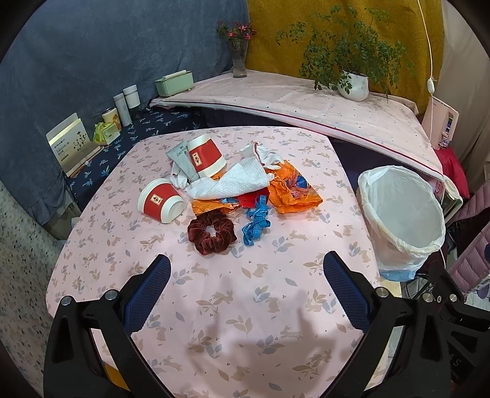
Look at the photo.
the white plastic bag at column 402, row 210 / the brown scrunchie at column 206, row 243 distance: 52.5 centimeters
the white plastic bag compared to the brown scrunchie, nearer: The brown scrunchie
width (the brown scrunchie): 6.8 centimeters
